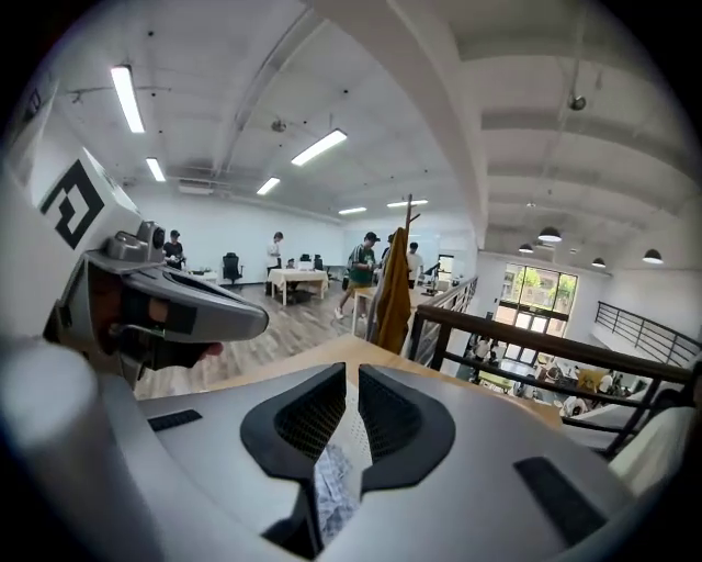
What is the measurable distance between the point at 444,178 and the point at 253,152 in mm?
4631

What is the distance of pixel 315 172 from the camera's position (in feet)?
12.938

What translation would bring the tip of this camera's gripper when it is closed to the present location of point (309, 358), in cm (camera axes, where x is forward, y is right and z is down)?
(61.5, -19.0, 30.6)

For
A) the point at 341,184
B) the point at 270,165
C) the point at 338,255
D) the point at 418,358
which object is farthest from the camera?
the point at 338,255

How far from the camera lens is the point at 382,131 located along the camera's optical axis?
2.368 meters

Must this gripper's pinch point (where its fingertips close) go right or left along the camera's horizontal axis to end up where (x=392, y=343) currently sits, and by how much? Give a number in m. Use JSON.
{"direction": "right", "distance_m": 0.275}

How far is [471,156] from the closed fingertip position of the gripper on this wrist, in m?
1.620

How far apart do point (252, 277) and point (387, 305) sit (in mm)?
4941

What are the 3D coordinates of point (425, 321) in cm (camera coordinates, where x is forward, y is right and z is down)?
(82.8, 39.2, 21.0)

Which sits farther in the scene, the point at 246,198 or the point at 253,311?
the point at 246,198

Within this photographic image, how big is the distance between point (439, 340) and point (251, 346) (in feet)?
7.217

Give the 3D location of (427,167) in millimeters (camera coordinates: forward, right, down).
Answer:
(3325, 1827, -2778)

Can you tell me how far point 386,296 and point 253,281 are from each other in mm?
4947

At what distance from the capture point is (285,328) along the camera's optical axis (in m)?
2.533

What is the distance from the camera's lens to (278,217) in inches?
193.28

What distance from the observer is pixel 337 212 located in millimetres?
5930

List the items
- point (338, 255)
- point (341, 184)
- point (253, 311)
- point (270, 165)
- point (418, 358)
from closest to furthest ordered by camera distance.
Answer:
point (253, 311)
point (418, 358)
point (270, 165)
point (341, 184)
point (338, 255)

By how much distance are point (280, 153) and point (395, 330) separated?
13.591 feet

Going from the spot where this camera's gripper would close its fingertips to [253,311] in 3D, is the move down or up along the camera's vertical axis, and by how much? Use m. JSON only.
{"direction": "up", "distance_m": 0.027}

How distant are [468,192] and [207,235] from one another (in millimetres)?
5642

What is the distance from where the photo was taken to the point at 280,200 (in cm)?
462.2

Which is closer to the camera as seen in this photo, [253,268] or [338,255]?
[253,268]

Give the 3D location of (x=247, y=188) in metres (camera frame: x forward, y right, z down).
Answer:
(3.745, -2.880, -2.584)

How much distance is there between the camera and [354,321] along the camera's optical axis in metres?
2.477

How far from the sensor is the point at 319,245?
19.580 ft

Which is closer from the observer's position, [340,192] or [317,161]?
[317,161]

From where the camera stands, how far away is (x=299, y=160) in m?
2.244
